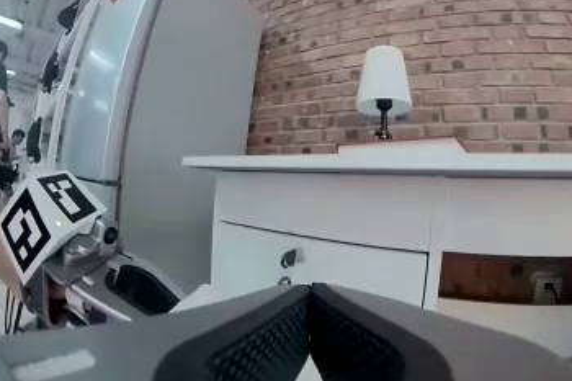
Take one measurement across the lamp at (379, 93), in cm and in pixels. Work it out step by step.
Physical size: about 14.6 cm
Opposite edges: (357, 93), (411, 93)
Size in pixels = 411 - 357 = 54 px
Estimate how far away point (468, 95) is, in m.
0.695
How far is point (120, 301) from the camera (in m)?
0.159
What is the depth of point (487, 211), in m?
0.218
